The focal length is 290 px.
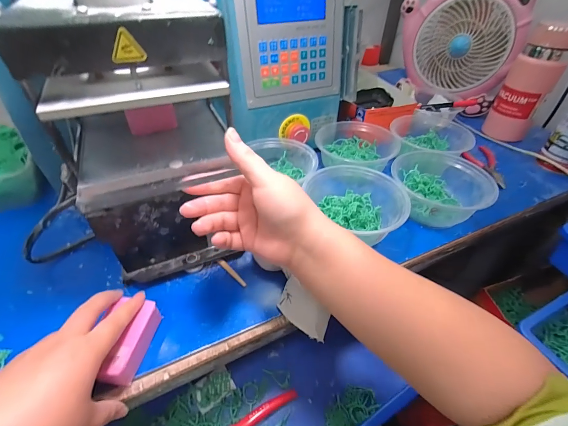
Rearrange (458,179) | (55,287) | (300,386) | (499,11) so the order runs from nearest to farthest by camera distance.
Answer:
(55,287) → (300,386) → (458,179) → (499,11)

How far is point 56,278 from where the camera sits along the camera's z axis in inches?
13.81

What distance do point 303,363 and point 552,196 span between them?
47.3 cm

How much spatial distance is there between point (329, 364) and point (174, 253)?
0.267 metres

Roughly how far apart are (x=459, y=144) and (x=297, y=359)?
45.1 centimetres

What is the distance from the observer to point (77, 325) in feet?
0.796

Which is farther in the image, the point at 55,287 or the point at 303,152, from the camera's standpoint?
the point at 303,152

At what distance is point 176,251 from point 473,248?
875 mm

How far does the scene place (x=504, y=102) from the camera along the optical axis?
0.559 m

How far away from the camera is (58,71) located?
7.59 inches

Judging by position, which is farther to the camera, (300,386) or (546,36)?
(546,36)

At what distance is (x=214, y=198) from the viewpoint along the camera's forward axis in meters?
0.265

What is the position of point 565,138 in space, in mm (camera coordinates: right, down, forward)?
(469, -125, 480)

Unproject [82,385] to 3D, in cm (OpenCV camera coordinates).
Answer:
(-14.6, 12.5, 20.9)

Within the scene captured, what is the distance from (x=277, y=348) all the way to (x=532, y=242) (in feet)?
2.220

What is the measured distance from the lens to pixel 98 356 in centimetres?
22.7

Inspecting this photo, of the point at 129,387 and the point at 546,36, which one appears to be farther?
the point at 546,36

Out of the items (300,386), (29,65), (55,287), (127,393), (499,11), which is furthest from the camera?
(499,11)

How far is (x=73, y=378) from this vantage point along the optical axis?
0.204 metres

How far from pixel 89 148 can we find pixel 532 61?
0.708 meters

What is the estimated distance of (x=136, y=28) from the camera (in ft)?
0.642

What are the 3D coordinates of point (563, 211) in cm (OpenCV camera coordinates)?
(60.2, -0.4, 62.1)

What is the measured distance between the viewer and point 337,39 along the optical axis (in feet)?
1.446
